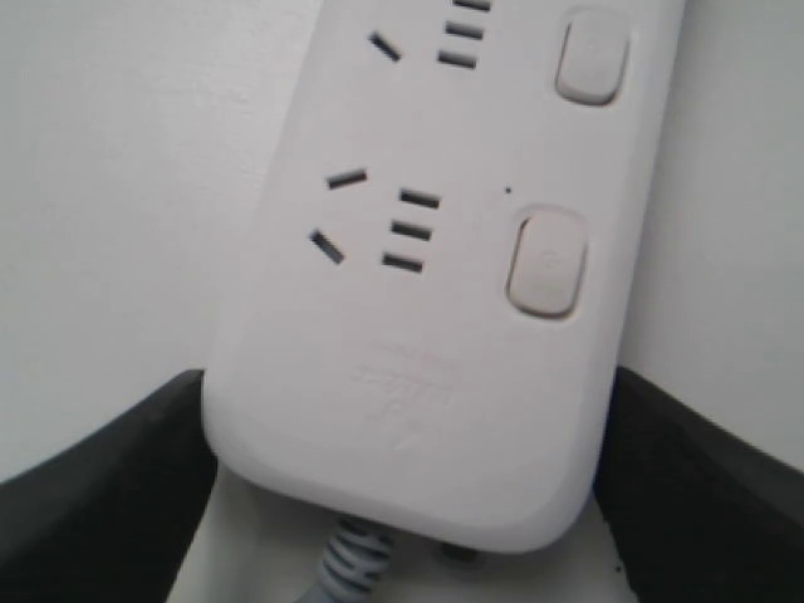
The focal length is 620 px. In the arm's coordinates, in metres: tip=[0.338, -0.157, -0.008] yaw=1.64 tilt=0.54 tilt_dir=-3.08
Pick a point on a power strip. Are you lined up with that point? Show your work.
Power strip: at (440, 315)
Spot straight below the gripper: (408, 438)
Offset right in the image ≈ 0.005 m
Offset up in the image ≈ 0.022 m
Image right, in the arm's axes = (cos(yaw), sin(yaw)) = (cos(1.64), sin(1.64)) = (-0.069, 0.998)
Image up, in the arm's axes = (-sin(yaw), cos(yaw)) = (-0.998, -0.069)
Move = offset right · image right + offset up · image up = 0.005 · (-0.069, 0.998) + 0.022 · (-0.998, -0.069) = (-0.022, 0.003) m
New position = tip + move = (0.338, -0.157) + (-0.022, 0.003) = (0.316, -0.154) m
Distance to move = √((-0.022)² + 0.003²) = 0.022 m
Lined up (within 0.02 m)? 0.022 ≥ 0.02, so no
